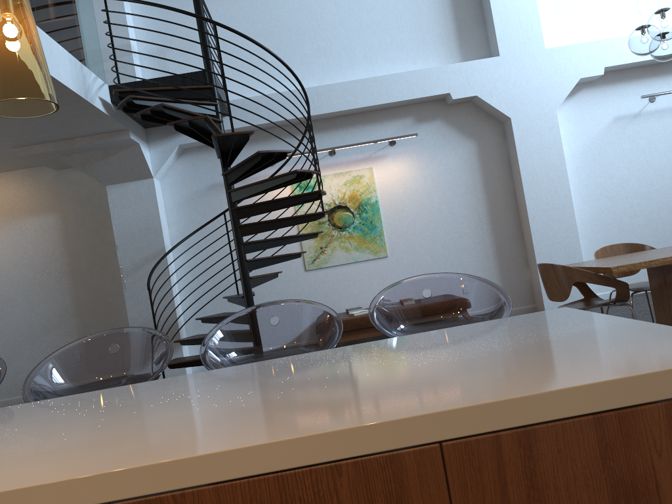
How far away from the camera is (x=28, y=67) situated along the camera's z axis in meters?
1.28

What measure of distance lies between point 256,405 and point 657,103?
829cm

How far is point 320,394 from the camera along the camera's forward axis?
1.25m

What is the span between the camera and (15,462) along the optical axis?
3.68ft

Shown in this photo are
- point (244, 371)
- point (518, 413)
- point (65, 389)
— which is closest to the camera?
point (518, 413)

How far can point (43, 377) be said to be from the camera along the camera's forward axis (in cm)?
216

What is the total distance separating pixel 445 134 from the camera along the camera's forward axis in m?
7.73

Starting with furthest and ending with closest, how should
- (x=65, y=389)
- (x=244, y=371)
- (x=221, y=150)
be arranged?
(x=221, y=150) → (x=65, y=389) → (x=244, y=371)

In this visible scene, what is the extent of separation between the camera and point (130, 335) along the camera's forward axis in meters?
2.35

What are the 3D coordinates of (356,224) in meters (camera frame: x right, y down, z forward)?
(0.27, -0.37, 7.66)

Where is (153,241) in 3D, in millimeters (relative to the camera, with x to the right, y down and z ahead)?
(-2290, -127, 7293)

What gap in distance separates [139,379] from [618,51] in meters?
7.51

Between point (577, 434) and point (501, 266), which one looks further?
point (501, 266)

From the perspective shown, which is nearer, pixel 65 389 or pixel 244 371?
pixel 244 371

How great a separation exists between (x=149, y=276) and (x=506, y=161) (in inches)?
188

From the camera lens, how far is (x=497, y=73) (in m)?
7.46

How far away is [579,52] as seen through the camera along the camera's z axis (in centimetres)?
750

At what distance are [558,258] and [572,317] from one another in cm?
617

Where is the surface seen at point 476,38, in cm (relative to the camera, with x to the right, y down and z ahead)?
(188, -285, 776)

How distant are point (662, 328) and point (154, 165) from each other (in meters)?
6.83

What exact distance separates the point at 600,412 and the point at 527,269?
278 inches

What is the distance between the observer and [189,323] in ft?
24.9

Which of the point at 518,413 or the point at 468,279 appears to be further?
the point at 468,279
